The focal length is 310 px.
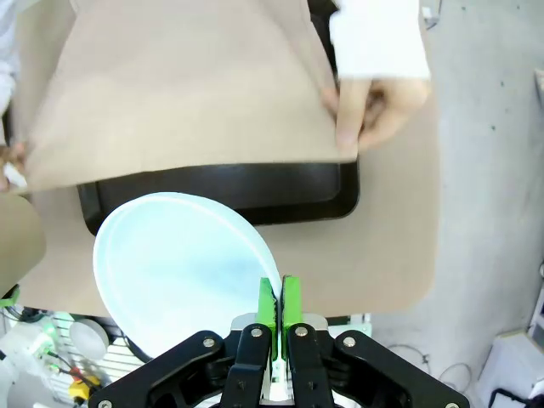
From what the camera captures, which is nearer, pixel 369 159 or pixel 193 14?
pixel 193 14

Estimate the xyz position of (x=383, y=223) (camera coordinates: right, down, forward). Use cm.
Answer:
(15.2, 1.8, 40.6)

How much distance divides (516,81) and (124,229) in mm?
1726

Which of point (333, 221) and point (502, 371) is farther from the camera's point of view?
point (502, 371)

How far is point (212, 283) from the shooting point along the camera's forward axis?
17.1 cm

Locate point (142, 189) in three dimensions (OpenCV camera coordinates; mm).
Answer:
(-184, -30, 408)

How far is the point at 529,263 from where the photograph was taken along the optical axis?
131.4 centimetres

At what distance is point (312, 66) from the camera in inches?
12.01

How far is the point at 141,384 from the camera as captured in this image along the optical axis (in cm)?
7.7

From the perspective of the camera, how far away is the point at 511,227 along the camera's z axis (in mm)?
1275

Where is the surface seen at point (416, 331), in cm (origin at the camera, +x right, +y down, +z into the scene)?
(77.5, 65.7, 145.1)

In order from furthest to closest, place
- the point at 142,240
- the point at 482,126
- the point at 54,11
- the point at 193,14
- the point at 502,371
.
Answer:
the point at 502,371, the point at 482,126, the point at 54,11, the point at 193,14, the point at 142,240

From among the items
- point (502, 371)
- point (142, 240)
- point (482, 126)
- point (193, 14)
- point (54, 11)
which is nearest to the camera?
point (142, 240)

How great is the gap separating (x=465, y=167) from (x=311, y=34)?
49.26 inches

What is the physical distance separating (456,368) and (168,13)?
2.149 metres

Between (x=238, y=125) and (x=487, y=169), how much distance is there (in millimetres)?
1397

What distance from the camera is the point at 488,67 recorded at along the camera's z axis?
3.601 ft

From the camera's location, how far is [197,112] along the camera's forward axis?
318mm

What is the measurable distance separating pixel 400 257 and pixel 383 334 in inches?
49.71

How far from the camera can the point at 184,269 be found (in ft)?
0.556

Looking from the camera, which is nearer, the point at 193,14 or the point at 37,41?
the point at 193,14

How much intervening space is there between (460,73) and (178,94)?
1.343 metres

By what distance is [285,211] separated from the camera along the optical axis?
398 millimetres
